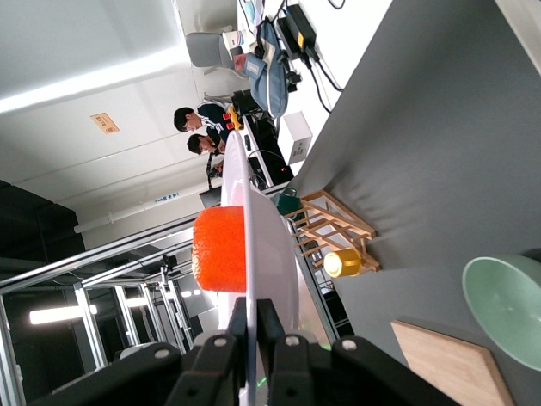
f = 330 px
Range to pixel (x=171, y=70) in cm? The camera sees pixel (x=171, y=70) at a depth of 312.9 centimetres.
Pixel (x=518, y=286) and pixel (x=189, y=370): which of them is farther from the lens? Between pixel (x=189, y=370) and pixel (x=518, y=286), the one that lies farther from the camera is pixel (x=518, y=286).
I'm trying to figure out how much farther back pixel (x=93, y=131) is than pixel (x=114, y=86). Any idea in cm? The depth of pixel (x=93, y=131) exceeds that of pixel (x=114, y=86) by 50.5 centimetres.
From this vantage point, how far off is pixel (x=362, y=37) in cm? Pixel (x=362, y=37) appears at a camera distance of 58.5 centimetres.
